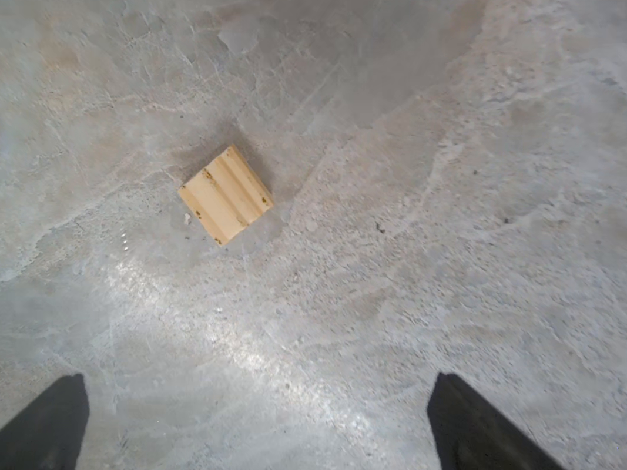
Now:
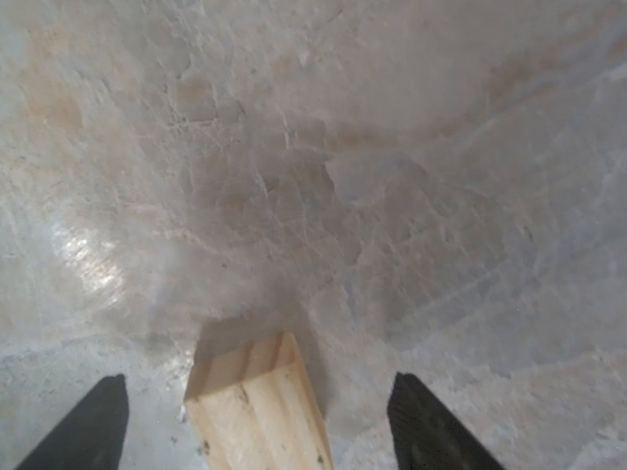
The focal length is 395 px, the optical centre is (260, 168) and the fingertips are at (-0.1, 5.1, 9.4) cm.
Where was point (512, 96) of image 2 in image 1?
out of view
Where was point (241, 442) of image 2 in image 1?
[216, 204]
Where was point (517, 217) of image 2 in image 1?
[338, 27]
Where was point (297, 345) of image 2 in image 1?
[238, 150]
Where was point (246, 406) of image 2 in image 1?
[211, 180]
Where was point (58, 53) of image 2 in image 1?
[54, 26]
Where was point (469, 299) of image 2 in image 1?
[329, 87]
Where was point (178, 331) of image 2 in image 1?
[168, 167]
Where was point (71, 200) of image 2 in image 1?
[85, 108]
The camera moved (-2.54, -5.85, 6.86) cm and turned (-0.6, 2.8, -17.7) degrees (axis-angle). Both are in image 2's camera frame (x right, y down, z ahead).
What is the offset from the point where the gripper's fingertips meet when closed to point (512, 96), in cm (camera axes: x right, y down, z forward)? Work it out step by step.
In image 1: out of view, so can't triangulate
Estimated depth ≈ 9.7 cm
Right of the camera = (x − centre x) × depth / focal length = (512 − 260) × 9.7 / 395 = 6.2 cm
Down from the camera = (y − centre y) × depth / focal length = (96 − 168) × 9.7 / 395 = -1.8 cm
From the fingertips = (right, down, depth) − fingertips = (6.2, -1.8, 9.7) − (-0.1, 5.1, 9.4) = (6.3, -6.9, 0.3) cm
Between the fingers? no
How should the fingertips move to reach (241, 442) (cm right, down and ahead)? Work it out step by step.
In image 1: (216, 204)
Lens distortion: small
Corrected for the turn = (216, 204) rotated by (0.6, -2.8, 17.7) degrees = (188, 182)
Parallax in y = 182 − 442 = -260 px
Pixels from centre = 182 − 168 = 14 px
Depth = (focal length × move down − pixels from centre × move ahead) / parallax = (395 × (-5.85) − 14 × 6.86) / (-260) = (-2310.75 − 96.04) / (-260) = -2406.79 / (-260) = 9.3 cm
Right of the camera ≈ -0.4 cm
Down from the camera ≈ 6.0 cm
From the fingertips = (right, down, depth) − fingertips = (-0.4, 6.0, 9.3) − (-0.1, 5.1, 9.4) = (-0.3, 0.9, -0.1) cm
Between the fingers? yes
